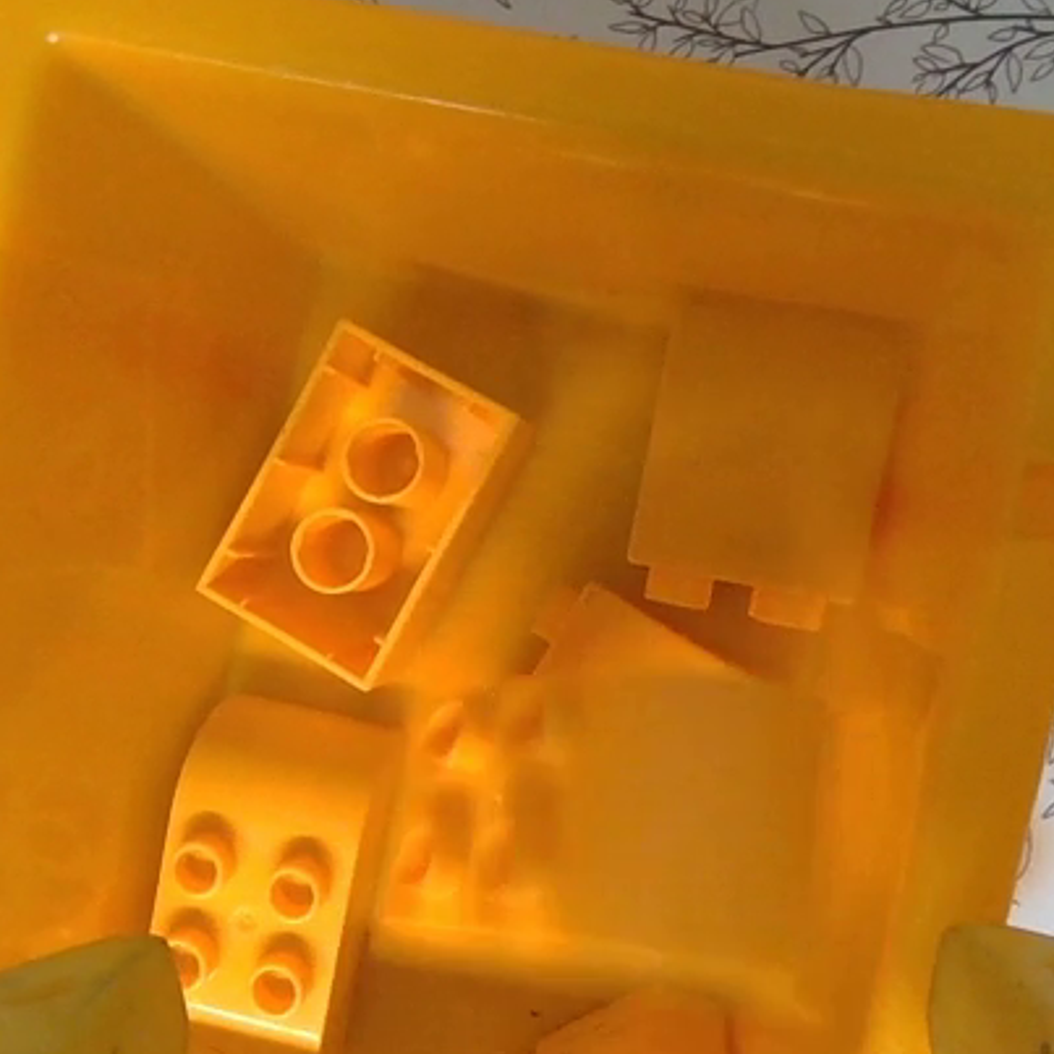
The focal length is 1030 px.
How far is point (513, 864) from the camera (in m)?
0.17
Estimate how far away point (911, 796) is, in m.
0.10
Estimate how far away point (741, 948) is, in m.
0.16
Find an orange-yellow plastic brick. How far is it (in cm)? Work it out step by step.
Position in the image: (783, 393)
Edges: (652, 438), (883, 483)
Size in the image = √((883 - 652)² + (483 - 438)²) = 235 px
True size ≈ 3.2 cm
Depth = focal length · true size / size in the image = 1030 · 3.2 / 235 = 14.0 cm
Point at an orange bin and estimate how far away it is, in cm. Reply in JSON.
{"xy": [202, 171], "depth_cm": 12.9}
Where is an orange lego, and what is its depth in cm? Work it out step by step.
Position in the image: (346, 540)
Edges: (291, 644), (438, 372)
Size in the image = √((438 - 291)² + (644 - 372)²) = 309 px
True size ≈ 4.7 cm
Depth = focal length · true size / size in the image = 1030 · 4.7 / 309 = 15.7 cm
